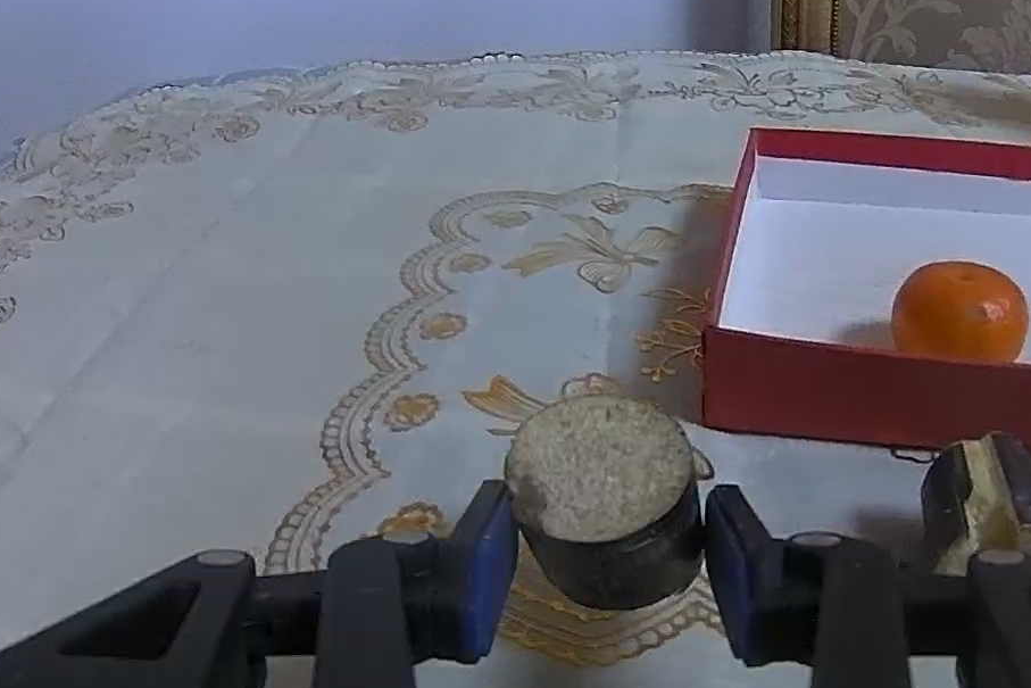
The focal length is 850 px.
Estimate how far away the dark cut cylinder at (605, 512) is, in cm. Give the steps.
True size ≈ 3.9 cm
Edges: (589, 396), (619, 610)
Apparent size = √((619 − 589)² + (610 − 396)²) = 216 px
Depth = focal length × true size ÷ apparent size = 850 × 3.9 ÷ 216 = 15.3 cm
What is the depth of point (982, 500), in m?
0.174
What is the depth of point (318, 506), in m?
0.218
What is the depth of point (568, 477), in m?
0.141
